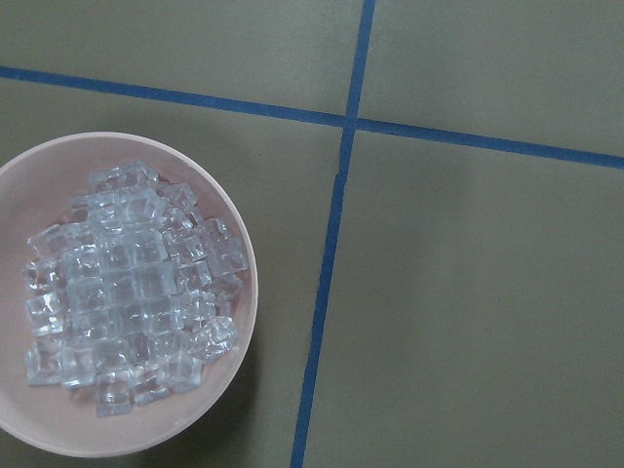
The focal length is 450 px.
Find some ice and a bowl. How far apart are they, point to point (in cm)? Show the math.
Ice: at (113, 402), depth ≈ 31.8 cm
Bowl: at (53, 418), depth ≈ 30.1 cm
Offset in the image plane ≈ 3.3 cm
Depth offset = 31.8 − 30.1 = 1.7 cm
Total distance = √(offset in the image plane² + depth offset²) = √(3.3² + 1.7²) = 3.7 cm
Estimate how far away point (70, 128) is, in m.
0.386
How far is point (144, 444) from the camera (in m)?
0.274
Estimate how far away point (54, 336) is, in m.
0.324
